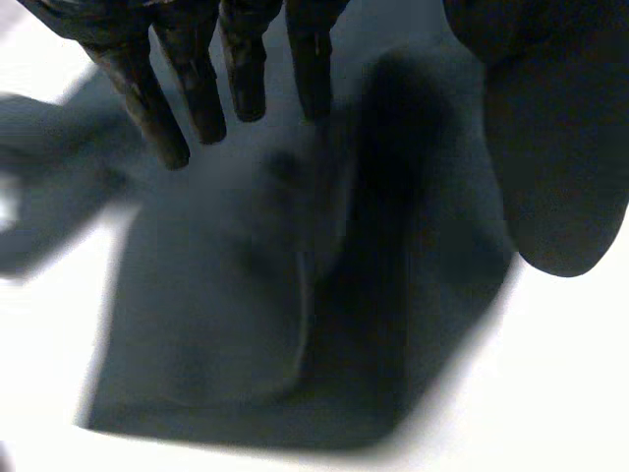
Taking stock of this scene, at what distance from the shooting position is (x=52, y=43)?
531mm

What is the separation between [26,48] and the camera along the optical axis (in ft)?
1.870

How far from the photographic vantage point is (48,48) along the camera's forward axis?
0.528 metres

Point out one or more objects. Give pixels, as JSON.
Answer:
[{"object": "shirt", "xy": [227, 324]}]

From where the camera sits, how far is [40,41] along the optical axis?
0.558 metres
